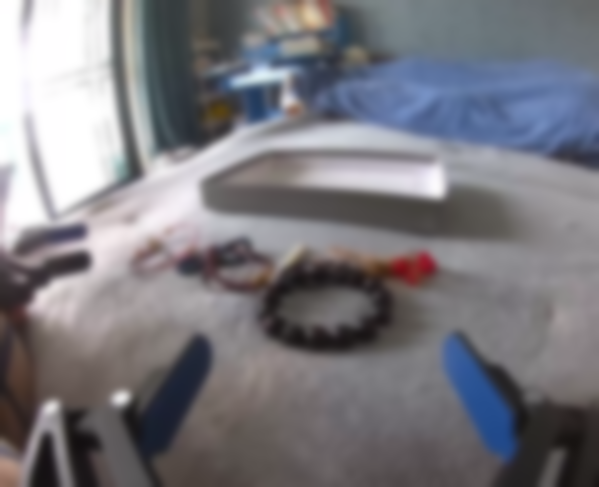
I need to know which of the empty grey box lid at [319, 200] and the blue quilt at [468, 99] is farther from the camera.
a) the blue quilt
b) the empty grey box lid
a) the blue quilt
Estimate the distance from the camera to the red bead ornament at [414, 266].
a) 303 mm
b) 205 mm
b) 205 mm
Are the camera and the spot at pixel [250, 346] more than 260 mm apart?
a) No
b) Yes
a) No
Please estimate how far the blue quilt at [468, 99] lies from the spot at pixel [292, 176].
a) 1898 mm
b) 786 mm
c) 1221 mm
b) 786 mm
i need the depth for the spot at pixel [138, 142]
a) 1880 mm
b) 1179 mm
a) 1880 mm
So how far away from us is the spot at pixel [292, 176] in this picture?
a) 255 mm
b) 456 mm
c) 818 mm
b) 456 mm
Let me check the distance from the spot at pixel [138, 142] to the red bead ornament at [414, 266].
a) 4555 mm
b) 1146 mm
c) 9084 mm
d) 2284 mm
d) 2284 mm
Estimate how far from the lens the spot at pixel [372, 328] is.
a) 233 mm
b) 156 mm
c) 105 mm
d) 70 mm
b) 156 mm
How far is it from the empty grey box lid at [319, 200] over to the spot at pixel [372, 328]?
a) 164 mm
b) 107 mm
a) 164 mm
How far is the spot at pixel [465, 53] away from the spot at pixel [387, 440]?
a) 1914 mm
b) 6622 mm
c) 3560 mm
a) 1914 mm
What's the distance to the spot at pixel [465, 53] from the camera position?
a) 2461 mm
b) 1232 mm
b) 1232 mm
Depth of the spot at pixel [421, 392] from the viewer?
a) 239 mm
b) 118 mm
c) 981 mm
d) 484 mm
b) 118 mm
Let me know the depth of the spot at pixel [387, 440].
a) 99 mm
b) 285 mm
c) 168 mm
a) 99 mm
